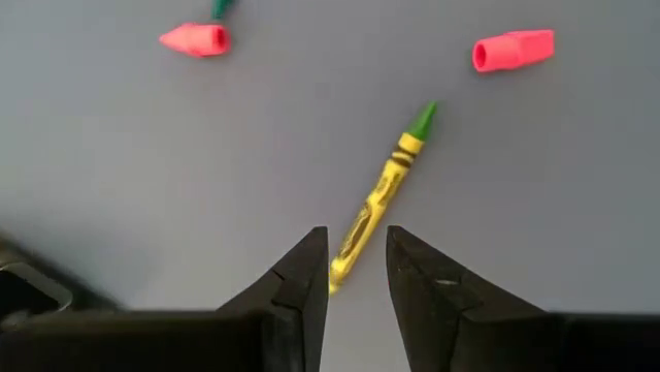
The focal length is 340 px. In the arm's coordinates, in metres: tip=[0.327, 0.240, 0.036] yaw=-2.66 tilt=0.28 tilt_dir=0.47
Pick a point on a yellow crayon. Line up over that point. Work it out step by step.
Yellow crayon: pixel (410, 141)
Going straight down, the gripper lands at: (376, 205)
Error right in the image ≈ 0.012 m
Error up in the image ≈ 0.027 m
Image right, in the arm's axes = (cos(yaw), sin(yaw)) = (cos(-2.66), sin(-2.66)) = (-0.886, -0.463)
Image up, in the arm's axes = (-sin(yaw), cos(yaw)) = (0.463, -0.886)
Move = error right · image right + error up · image up = 0.012 · (-0.886, -0.463) + 0.027 · (0.463, -0.886) = (0.002, -0.029) m
Goal = tip + move = (0.327, 0.240) + (0.002, -0.029) = (0.329, 0.211) m
Distance to move = √(0.002² + (-0.029)²) = 0.029 m
Already lined up (within 0.02 m)? 0.029 ≥ 0.02, so no
